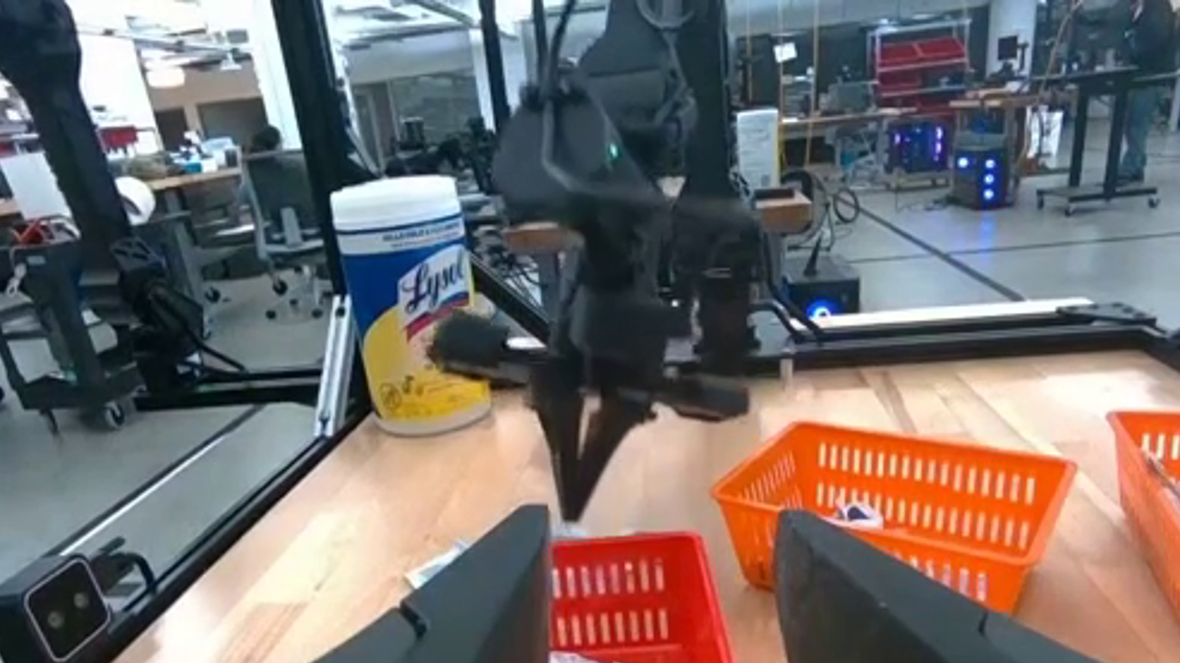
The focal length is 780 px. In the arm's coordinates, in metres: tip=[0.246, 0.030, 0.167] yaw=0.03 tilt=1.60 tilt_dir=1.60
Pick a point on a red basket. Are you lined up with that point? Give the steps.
Red basket: at (637, 618)
Going straight down, the gripper lands: below the image
Error right in the image ≈ -0.003 m
Error up in the image ≈ 0.233 m
Image right, in the arm's axes = (cos(yaw), sin(yaw)) = (cos(0.03), sin(0.03)) = (1.000, 0.030)
Image up, in the arm's axes = (-sin(yaw), cos(yaw)) = (-0.030, 1.000)
Move = error right × image right + error up × image up = -0.003 × (1.000, 0.030) + 0.233 × (-0.030, 1.000) = (-0.010, 0.233) m
Goal = tip + move = (0.246, 0.030) + (-0.010, 0.233) = (0.236, 0.263) m
Length of the move = √((-0.010)² + 0.233²) = 0.233 m
Lined up (within 0.02 m)? 0.233 ≥ 0.02, so no
